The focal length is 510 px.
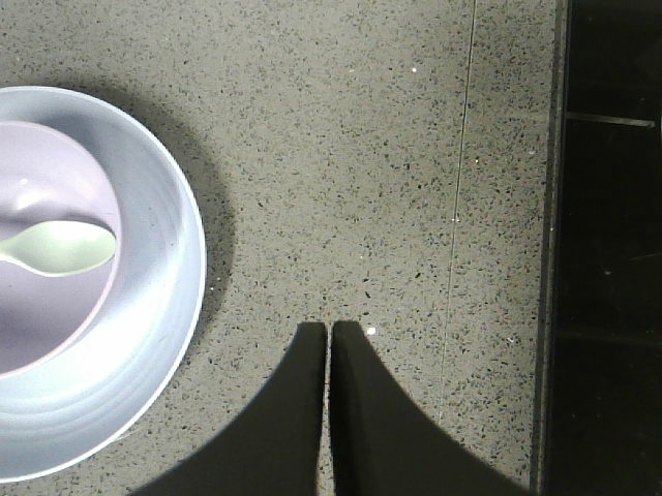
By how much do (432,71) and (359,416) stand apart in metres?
0.30

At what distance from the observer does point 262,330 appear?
0.31m

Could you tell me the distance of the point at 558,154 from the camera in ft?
1.06

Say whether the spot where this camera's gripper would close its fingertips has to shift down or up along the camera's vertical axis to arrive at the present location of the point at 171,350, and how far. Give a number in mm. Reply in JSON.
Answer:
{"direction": "down", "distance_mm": 37}

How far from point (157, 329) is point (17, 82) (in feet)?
0.65

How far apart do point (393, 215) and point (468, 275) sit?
0.190 feet

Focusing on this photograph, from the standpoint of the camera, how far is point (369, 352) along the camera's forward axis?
0.328 ft

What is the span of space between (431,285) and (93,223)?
0.21 metres

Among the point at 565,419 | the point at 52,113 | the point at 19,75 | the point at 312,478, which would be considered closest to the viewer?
the point at 312,478

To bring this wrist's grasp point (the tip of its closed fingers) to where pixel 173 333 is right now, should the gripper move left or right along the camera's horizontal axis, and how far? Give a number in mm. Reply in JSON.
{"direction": "left", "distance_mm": 90}

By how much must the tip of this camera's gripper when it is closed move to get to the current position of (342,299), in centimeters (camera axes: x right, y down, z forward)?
(0.7, 1.2, 19.0)

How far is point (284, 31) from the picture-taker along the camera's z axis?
1.138 ft

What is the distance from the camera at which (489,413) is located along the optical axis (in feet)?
0.97

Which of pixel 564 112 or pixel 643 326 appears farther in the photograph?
pixel 564 112

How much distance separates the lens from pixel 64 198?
0.31 metres

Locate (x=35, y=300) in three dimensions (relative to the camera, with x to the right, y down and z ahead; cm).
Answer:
(-17.4, 4.1, 30.3)

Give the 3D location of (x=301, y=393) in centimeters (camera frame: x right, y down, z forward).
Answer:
(-0.5, 2.7, 8.4)

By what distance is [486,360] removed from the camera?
0.986 feet

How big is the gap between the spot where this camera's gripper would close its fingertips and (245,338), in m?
0.20

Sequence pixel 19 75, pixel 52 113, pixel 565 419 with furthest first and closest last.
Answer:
pixel 19 75 > pixel 52 113 > pixel 565 419

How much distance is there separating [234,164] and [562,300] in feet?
0.71

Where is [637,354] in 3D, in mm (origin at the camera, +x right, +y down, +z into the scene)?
(176, 72, 296)

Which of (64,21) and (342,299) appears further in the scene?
(64,21)

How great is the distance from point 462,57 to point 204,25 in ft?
0.57

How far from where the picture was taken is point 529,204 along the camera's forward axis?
1.041ft

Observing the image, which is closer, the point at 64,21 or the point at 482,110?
the point at 482,110

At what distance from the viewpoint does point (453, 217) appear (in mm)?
318
